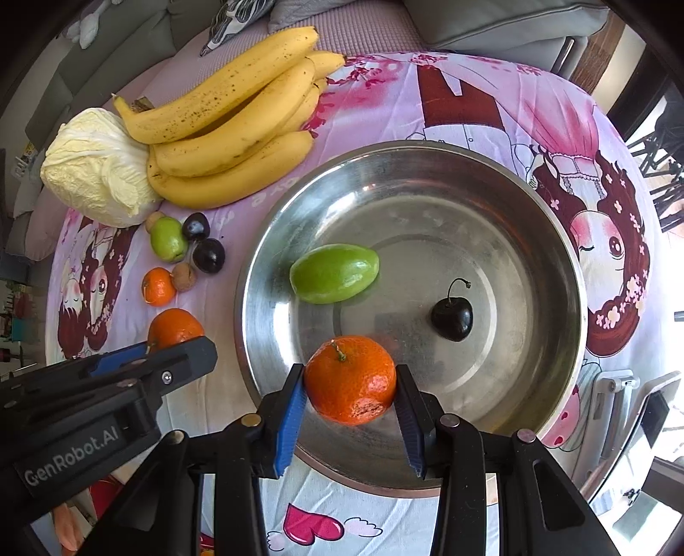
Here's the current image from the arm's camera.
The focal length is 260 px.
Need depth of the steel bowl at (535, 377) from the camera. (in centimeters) approx. 14.4 cm
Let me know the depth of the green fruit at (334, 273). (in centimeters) approx. 16.0 cm
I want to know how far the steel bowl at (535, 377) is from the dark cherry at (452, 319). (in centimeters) approx. 8.0 cm
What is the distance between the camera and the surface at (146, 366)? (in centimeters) approx. 7.4 cm
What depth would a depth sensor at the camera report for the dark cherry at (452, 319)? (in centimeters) approx. 15.0 cm
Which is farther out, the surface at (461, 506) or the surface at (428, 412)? the surface at (428, 412)
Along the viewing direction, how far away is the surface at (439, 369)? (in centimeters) approx. 16.8 cm
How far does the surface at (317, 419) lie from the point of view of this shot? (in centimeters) approx. 17.2 cm
